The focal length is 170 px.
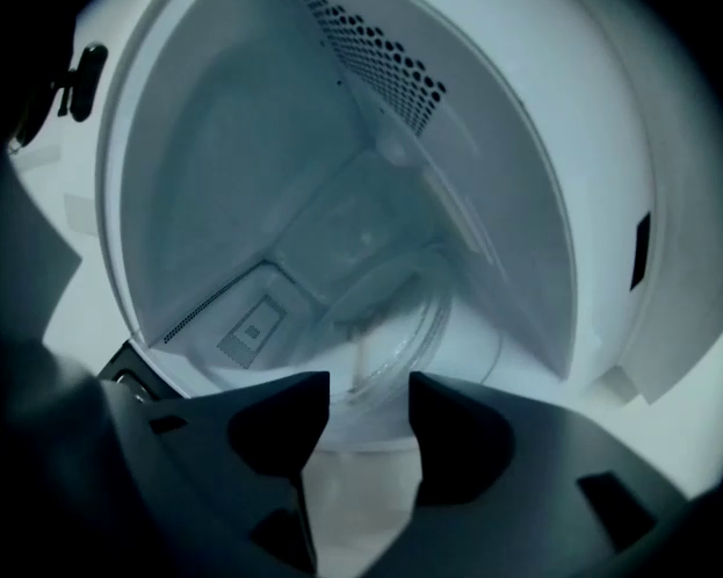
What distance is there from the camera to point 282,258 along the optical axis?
1.110ft

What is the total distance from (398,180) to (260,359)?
1.146ft

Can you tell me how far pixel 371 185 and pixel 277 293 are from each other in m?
0.266

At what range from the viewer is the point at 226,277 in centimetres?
24.8

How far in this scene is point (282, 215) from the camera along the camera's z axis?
0.252 m

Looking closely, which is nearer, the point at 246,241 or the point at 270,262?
the point at 246,241

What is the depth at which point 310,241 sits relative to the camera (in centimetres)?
31.6

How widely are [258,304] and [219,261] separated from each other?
105 mm

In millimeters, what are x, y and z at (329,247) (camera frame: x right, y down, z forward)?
(-61, -78, 321)

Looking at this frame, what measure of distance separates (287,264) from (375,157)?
25.7cm

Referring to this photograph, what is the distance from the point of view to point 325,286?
36.8 cm

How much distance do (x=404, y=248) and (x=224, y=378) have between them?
13.15 inches

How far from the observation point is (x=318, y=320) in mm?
351

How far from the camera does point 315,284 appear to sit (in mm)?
369

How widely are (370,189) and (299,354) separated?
0.975 feet

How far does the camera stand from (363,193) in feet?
0.854

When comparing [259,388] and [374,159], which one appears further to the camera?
[374,159]

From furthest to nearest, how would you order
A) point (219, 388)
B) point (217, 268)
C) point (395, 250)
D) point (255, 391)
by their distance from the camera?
point (395, 250), point (217, 268), point (219, 388), point (255, 391)

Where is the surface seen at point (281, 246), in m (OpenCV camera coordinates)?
(-0.157, -0.083, 0.322)

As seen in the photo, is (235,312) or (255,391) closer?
(255,391)

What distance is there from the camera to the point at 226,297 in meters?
0.248

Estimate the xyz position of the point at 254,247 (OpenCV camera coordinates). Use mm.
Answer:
(-181, -70, 266)

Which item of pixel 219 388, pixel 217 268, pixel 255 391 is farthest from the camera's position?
pixel 217 268
